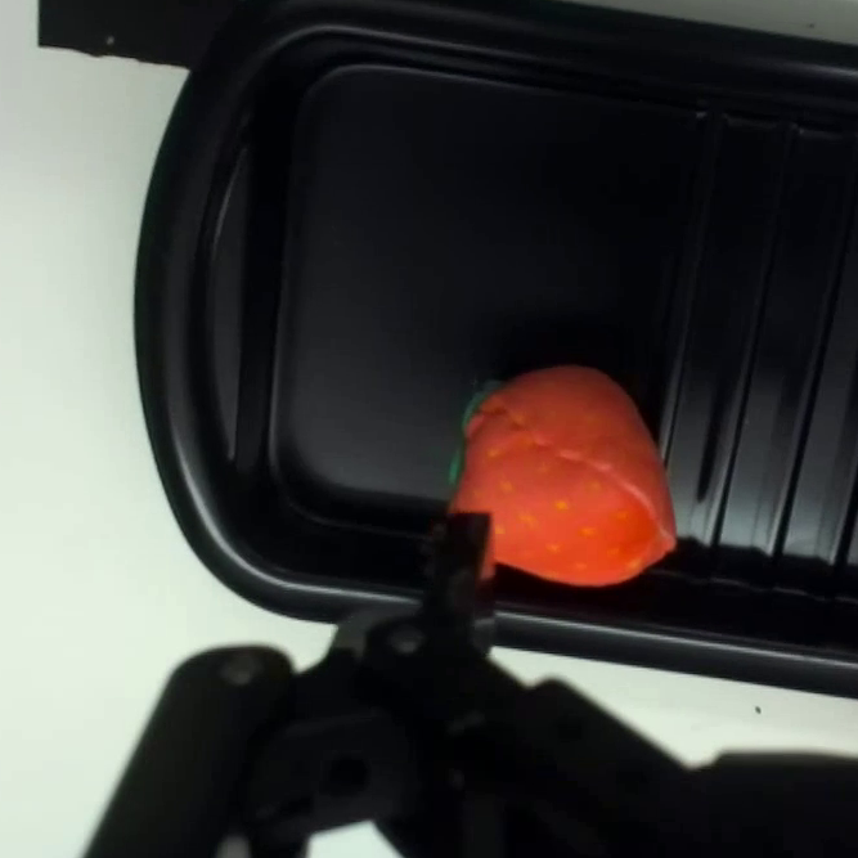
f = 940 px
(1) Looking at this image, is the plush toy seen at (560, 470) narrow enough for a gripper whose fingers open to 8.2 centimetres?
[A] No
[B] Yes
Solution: B
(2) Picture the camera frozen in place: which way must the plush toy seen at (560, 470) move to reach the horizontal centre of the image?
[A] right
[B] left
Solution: B
